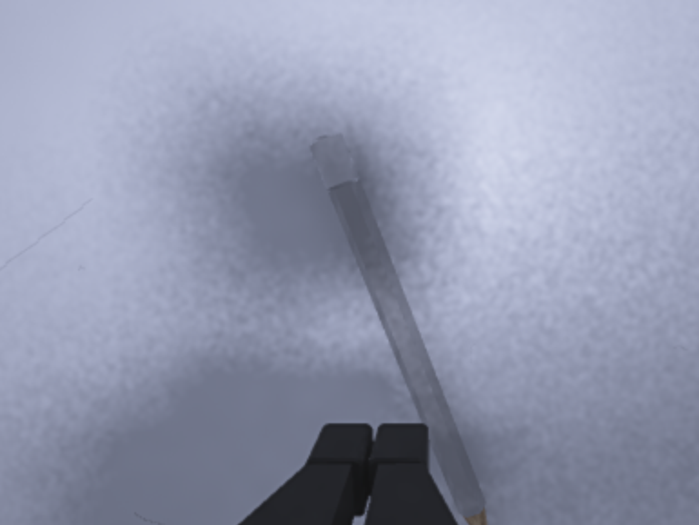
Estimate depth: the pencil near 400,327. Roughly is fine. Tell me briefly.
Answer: The range from the camera to the pencil near 400,327 is 6 inches.
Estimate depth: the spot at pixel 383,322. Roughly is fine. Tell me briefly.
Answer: The range from the camera to the spot at pixel 383,322 is 7 inches.
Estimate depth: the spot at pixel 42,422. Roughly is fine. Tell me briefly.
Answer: The range from the camera to the spot at pixel 42,422 is 8 inches.
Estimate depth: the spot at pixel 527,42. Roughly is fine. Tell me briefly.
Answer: The range from the camera to the spot at pixel 527,42 is 6 inches.
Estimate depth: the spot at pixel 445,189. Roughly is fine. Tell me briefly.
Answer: The range from the camera to the spot at pixel 445,189 is 7 inches.
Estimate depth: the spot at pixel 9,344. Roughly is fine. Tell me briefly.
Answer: The range from the camera to the spot at pixel 9,344 is 7 inches.
